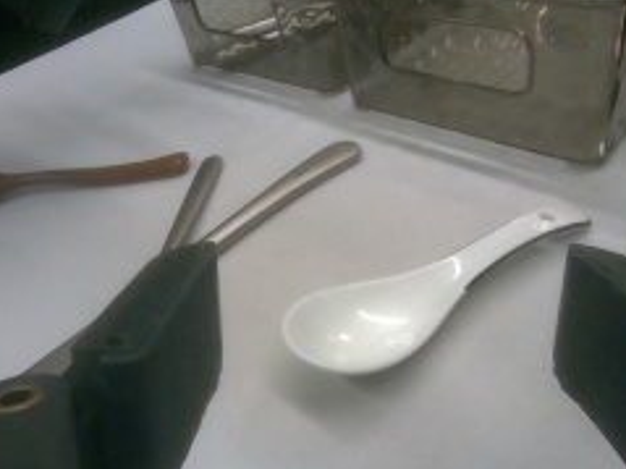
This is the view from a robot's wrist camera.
Measured from the camera, the point at (527, 268) is 0.220 m away.
From the viewpoint of this photo, the white ceramic soup spoon located at (399, 307) is 0.206 m away.
The point at (307, 22) is farther from the camera than the point at (231, 289) by 0.085 m.
The nearer to the camera, of the point at (404, 155) and the point at (360, 263), is the point at (360, 263).
The camera is separated from the point at (187, 210) by 0.292 m.
The scene depth at the point at (365, 77) is 0.319 m.
As the crow flies, the white ceramic soup spoon located at (399, 307) to the point at (187, 210) is 0.134 m.
